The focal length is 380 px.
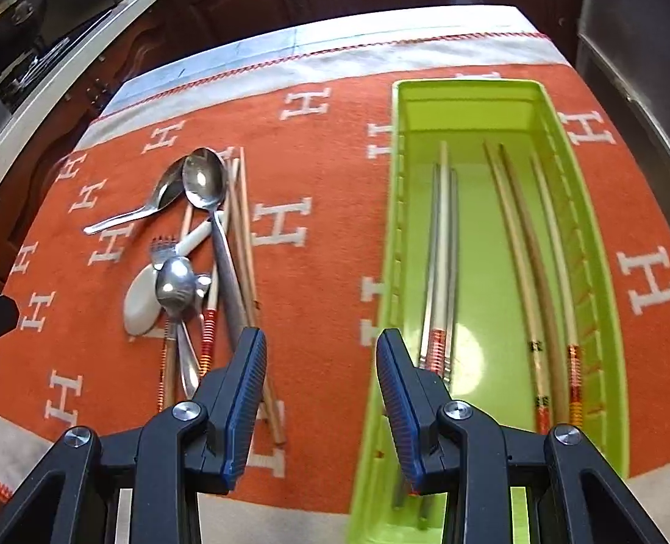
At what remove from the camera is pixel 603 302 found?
0.15 m

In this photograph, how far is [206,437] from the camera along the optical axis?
0.08m

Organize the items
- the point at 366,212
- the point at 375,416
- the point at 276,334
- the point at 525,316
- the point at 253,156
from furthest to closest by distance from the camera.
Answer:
the point at 253,156, the point at 366,212, the point at 276,334, the point at 525,316, the point at 375,416

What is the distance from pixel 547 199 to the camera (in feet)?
0.73

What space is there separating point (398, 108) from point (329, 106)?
10.9cm

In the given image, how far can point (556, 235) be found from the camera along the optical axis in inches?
8.22

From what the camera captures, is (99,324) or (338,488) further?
(99,324)

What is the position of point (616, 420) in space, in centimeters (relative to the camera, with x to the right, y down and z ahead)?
(12.3, 6.7, 12.0)

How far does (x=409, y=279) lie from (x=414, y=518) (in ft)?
0.45

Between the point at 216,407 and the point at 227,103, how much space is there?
0.38m

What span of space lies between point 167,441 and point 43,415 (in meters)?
0.28

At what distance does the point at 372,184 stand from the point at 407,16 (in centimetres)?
32.5

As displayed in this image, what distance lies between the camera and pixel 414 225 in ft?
0.79

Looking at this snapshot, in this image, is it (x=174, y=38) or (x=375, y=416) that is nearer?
(x=375, y=416)

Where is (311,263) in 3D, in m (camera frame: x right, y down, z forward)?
(-0.016, -0.006, 0.249)

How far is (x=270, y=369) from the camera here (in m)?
0.22

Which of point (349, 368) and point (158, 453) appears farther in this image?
point (349, 368)

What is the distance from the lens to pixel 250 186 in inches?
11.79

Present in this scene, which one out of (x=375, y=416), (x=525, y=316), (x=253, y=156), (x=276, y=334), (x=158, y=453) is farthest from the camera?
(x=253, y=156)

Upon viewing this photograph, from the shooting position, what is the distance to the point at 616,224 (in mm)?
208

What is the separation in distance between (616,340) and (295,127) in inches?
11.95

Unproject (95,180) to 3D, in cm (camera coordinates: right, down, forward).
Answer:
(-29.0, -10.8, 37.7)

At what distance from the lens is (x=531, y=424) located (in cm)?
16.7
